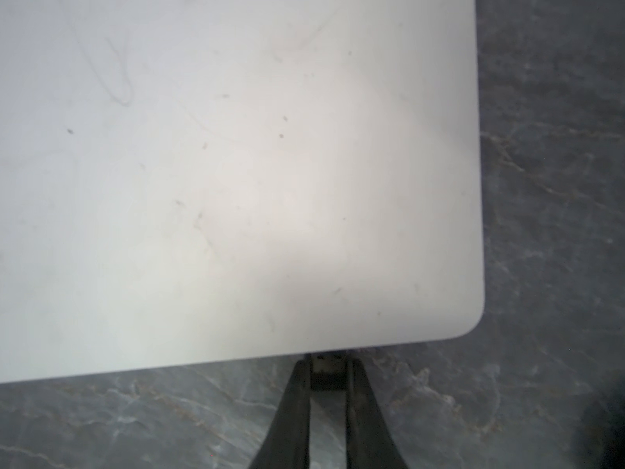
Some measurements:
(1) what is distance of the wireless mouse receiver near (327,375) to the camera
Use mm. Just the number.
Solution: 93
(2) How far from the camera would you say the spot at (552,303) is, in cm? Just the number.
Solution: 8.9
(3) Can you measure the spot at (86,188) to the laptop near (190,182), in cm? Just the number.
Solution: 3.4
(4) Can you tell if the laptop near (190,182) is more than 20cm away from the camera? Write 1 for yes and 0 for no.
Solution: 0
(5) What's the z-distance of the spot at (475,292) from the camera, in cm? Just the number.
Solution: 8.5
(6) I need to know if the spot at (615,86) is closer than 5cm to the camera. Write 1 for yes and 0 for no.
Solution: 0
